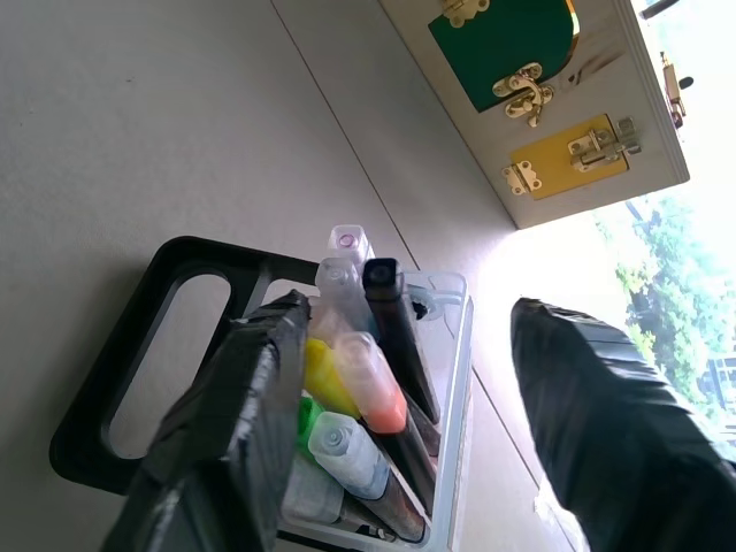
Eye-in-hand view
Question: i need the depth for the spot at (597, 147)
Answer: 30.4 centimetres

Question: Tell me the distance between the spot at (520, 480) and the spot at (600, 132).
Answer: 22.8 centimetres

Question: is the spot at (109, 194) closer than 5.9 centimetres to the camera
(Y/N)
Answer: N

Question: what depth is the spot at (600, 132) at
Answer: 29.7 centimetres

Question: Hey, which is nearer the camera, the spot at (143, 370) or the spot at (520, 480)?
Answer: The spot at (143, 370)

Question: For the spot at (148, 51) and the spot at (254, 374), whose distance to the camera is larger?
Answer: The spot at (148, 51)

